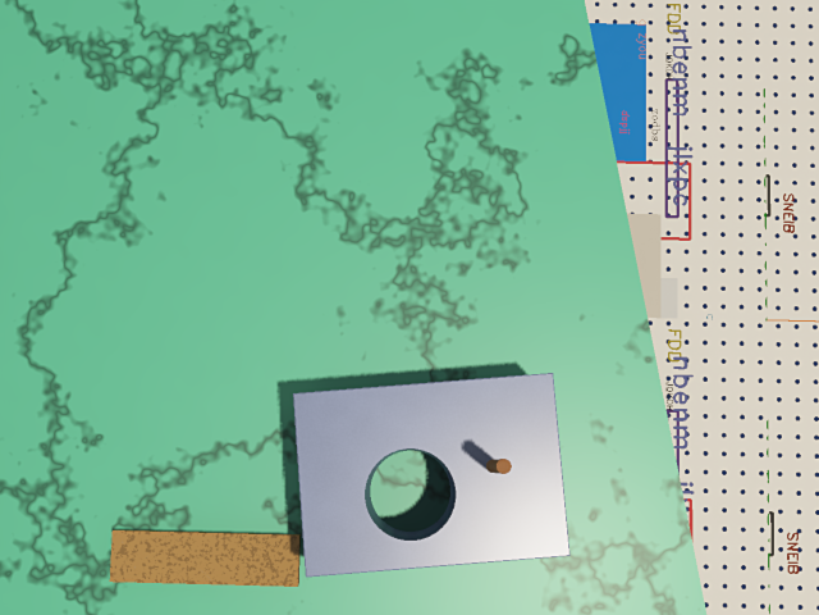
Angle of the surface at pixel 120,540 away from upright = 90 deg
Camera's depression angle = 83 deg
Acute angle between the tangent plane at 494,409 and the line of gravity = 90 deg
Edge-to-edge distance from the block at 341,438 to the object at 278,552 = 0.7 centimeters
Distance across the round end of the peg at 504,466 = 0.5 centimeters
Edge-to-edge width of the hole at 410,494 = 3.7 centimeters
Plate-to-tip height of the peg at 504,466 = 6.3 centimeters
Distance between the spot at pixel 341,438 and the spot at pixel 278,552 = 8.7 centimeters
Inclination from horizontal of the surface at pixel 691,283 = 0 deg
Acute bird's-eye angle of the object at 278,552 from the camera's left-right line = 1 deg
